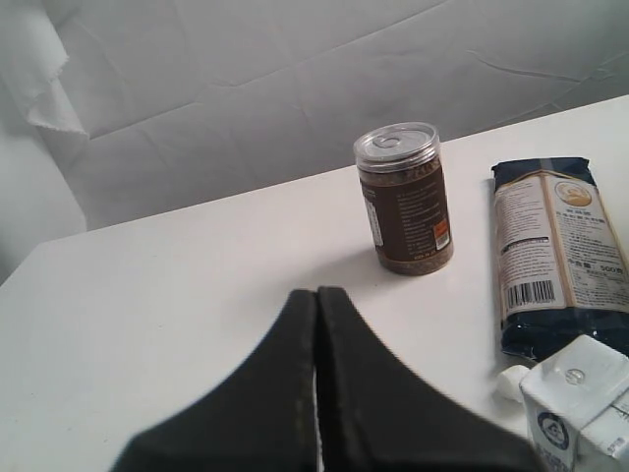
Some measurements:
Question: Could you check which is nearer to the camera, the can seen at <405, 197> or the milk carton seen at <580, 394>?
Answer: The milk carton

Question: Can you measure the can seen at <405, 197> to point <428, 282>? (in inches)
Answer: Approx. 3.3 inches

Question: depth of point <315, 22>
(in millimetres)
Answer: Approx. 734 millimetres

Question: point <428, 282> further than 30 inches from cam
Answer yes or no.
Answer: No

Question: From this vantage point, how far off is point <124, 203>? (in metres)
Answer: Approx. 0.876 metres

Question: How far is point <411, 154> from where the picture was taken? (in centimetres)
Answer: Approx. 36.3 centimetres

